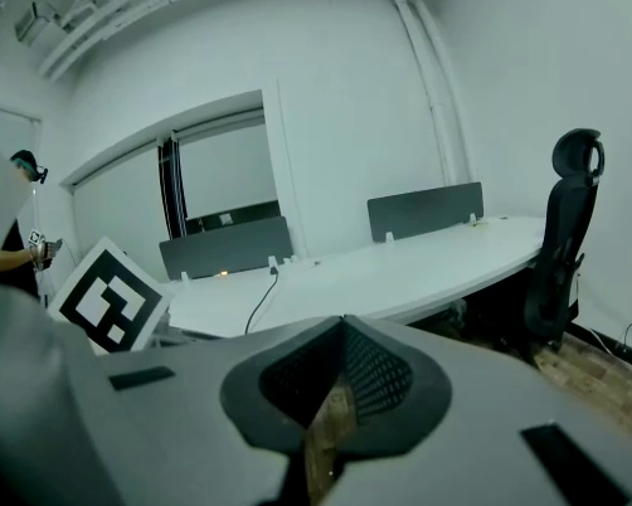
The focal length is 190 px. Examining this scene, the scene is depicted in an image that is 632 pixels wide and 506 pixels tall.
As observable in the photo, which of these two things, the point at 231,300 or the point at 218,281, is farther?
the point at 218,281

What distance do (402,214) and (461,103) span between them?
0.955m

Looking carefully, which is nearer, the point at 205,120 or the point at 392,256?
the point at 392,256

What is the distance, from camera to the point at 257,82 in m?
0.868

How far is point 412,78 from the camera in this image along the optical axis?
85.3 cm

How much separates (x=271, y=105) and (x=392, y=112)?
74.0 centimetres

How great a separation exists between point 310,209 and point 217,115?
3.018 ft

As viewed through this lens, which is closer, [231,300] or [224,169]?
[231,300]

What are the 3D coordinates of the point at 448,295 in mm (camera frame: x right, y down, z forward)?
(350, 125, 439)

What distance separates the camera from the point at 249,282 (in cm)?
85.0

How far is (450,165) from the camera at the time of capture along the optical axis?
3.027ft

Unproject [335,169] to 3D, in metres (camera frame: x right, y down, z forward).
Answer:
(0.102, -0.471, 1.002)

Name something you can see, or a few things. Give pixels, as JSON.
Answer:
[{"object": "black office chair", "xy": [563, 234]}]

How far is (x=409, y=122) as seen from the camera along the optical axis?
36.72 inches

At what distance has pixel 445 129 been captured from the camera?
876 millimetres

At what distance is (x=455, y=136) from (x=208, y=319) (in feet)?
5.407

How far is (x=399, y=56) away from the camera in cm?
80.9

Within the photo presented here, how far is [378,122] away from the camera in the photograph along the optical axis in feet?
3.071
